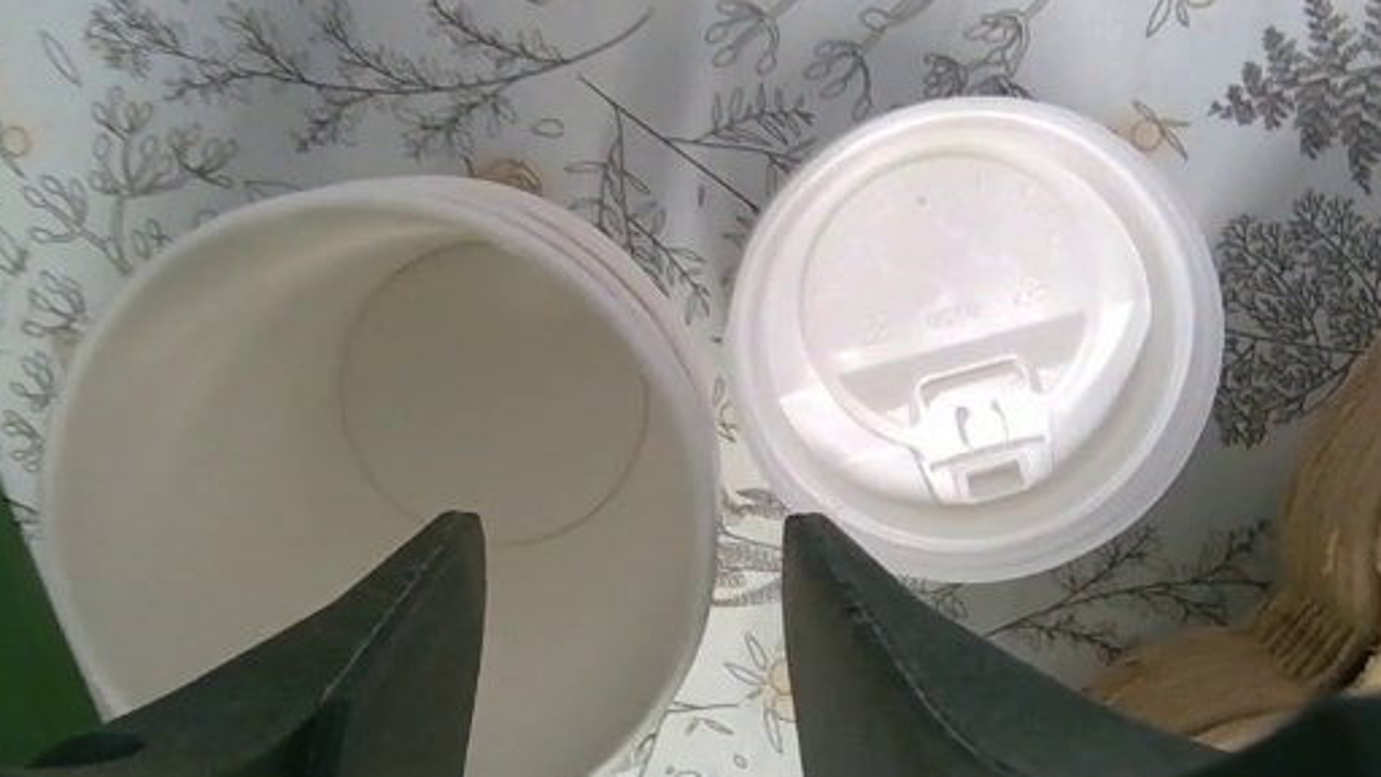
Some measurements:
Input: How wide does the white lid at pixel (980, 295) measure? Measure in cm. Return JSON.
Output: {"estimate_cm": 9.7}
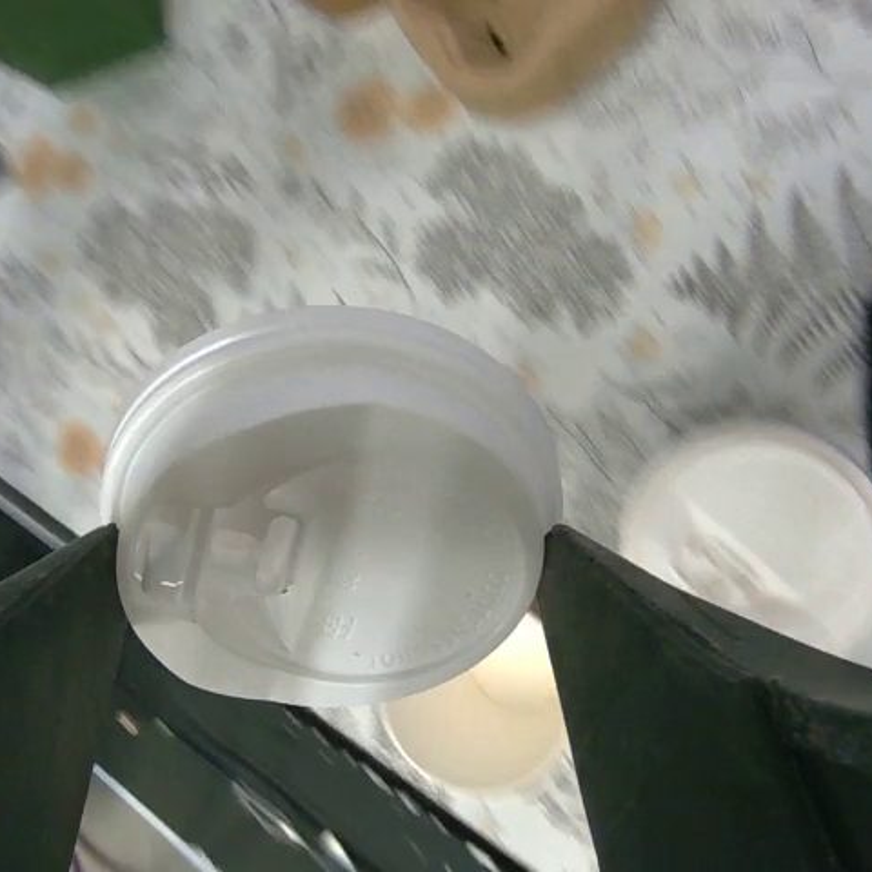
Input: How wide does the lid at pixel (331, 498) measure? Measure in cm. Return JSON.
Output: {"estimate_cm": 8.1}
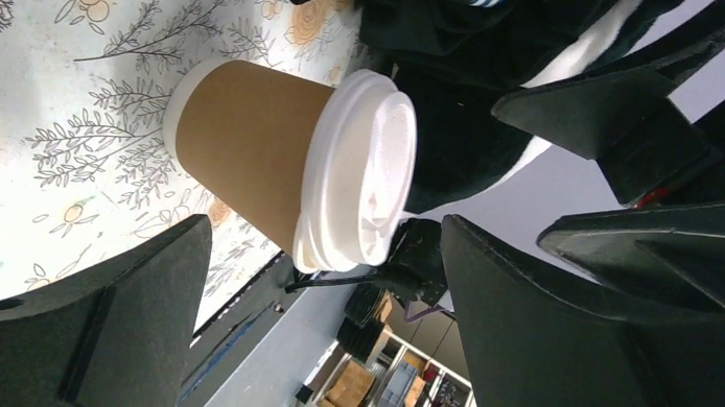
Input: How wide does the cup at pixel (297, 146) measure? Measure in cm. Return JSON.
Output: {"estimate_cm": 7.7}
